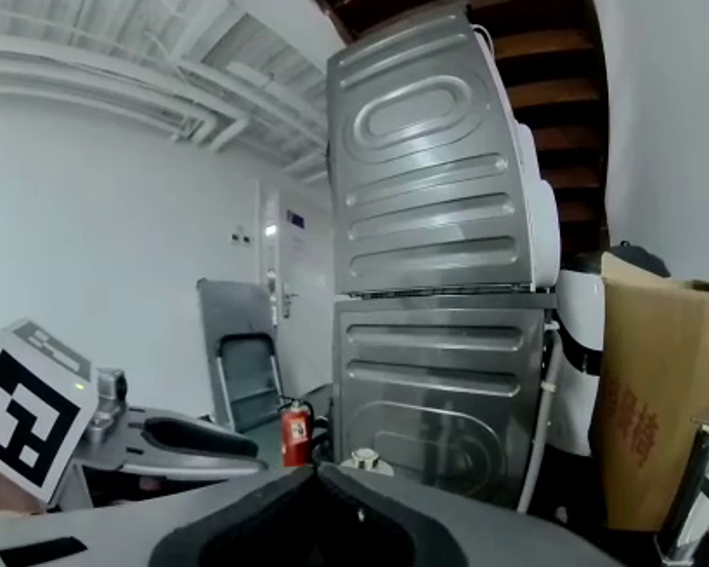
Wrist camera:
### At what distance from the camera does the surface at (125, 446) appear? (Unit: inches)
around 3.7 in

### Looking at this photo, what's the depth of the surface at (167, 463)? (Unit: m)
around 0.100 m

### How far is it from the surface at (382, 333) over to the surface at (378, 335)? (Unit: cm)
around 1.0 cm

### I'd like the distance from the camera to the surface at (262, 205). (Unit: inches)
around 91.7 in

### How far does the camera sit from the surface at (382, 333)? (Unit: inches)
around 25.0 in

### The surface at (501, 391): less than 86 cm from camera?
yes

